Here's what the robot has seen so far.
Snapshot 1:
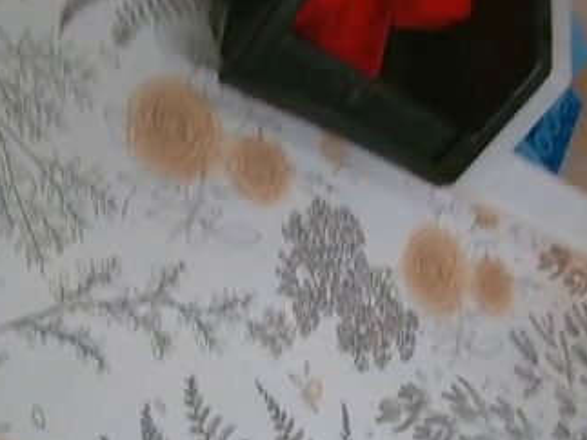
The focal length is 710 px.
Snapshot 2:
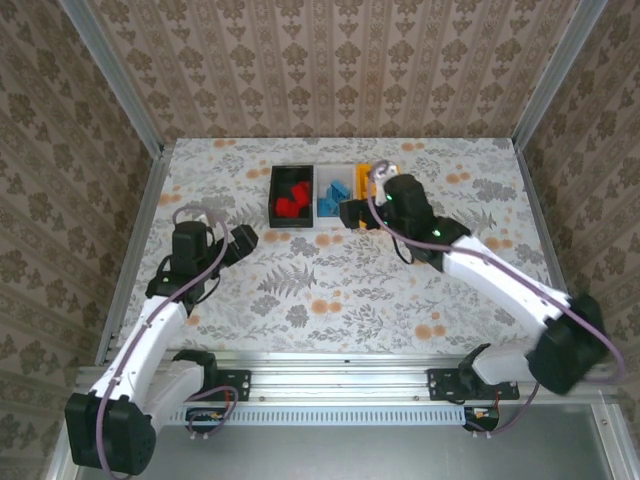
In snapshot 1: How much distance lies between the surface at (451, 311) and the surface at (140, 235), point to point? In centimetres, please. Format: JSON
{"value_cm": 16.4}

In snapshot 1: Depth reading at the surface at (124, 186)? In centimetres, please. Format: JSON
{"value_cm": 25.1}

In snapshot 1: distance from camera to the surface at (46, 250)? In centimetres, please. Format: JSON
{"value_cm": 23.0}

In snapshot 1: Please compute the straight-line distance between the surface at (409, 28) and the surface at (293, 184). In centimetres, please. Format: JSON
{"value_cm": 10.7}

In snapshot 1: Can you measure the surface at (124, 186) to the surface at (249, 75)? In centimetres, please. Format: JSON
{"value_cm": 6.0}

